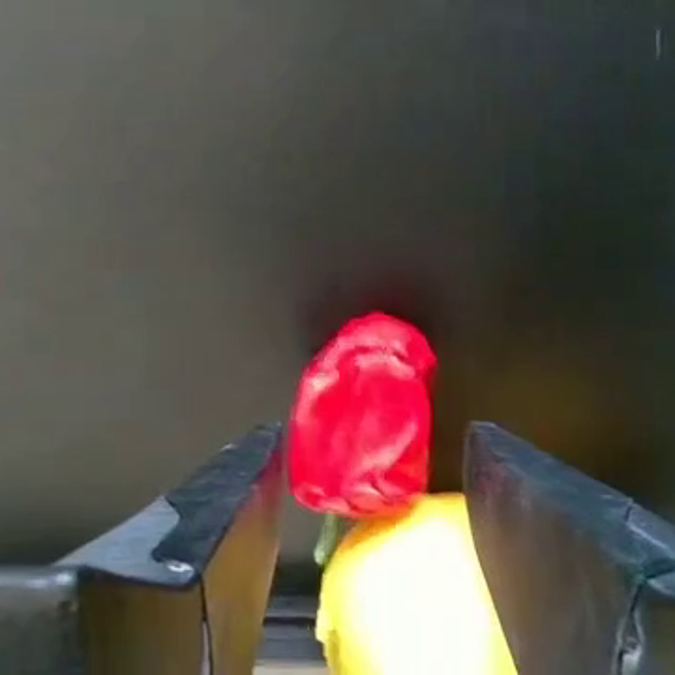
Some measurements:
Query: Which way and how far, horizontally and vertically, to line the fingers up with the yellow lemon seen at (409, 619)? Give it in cm. Number only. Positive means right and down.
Result: [0.9, 2.5]
Query: Give the up/down error between the gripper's forward axis and the red pepper seen at (359, 430), measured in the wrist camera view. Give it in cm. Number only. Use signs: + is down.
Result: -0.7
